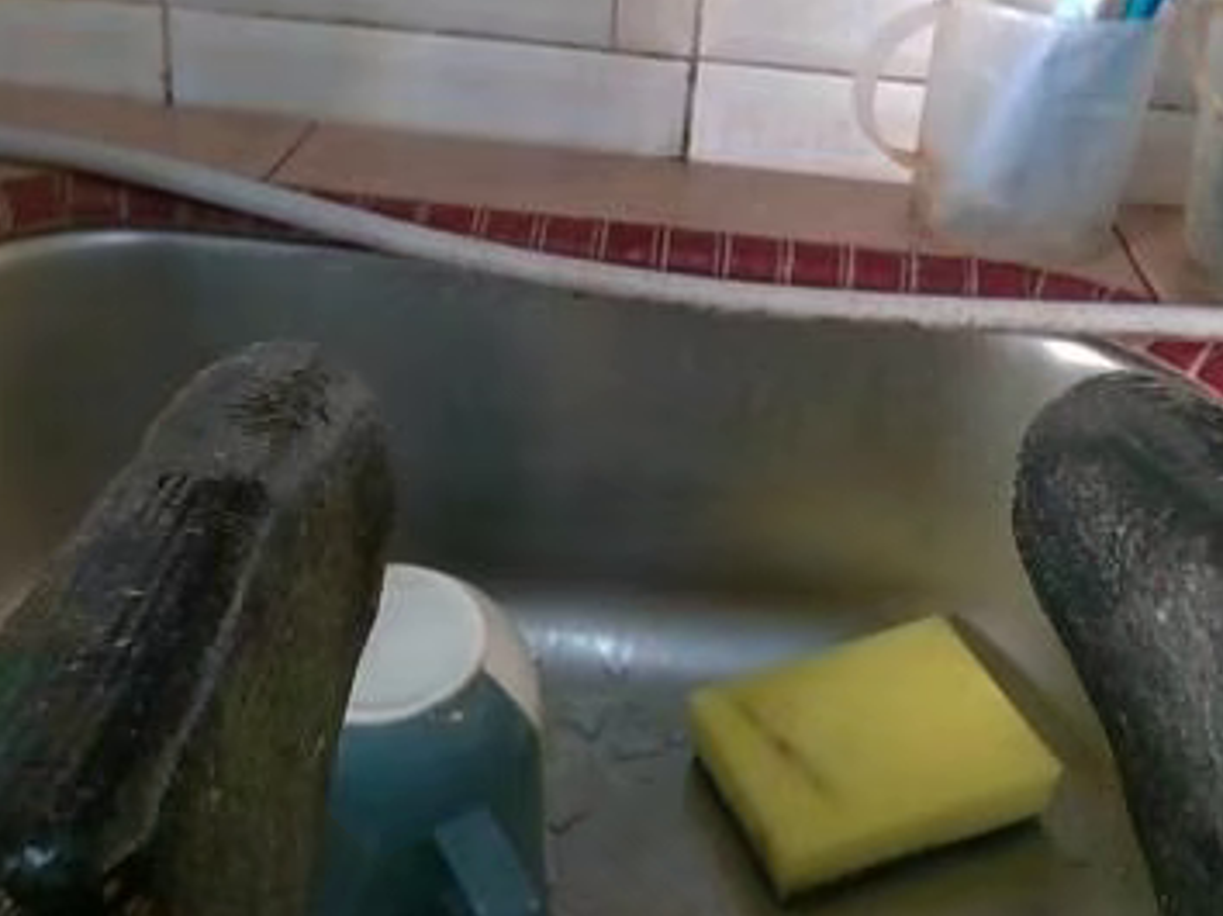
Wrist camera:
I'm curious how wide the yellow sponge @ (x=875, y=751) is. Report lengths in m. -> 0.097 metres.
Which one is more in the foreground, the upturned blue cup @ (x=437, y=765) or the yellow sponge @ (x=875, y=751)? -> The upturned blue cup.
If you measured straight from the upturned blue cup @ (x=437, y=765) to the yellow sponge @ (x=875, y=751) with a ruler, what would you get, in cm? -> 15.5 centimetres.
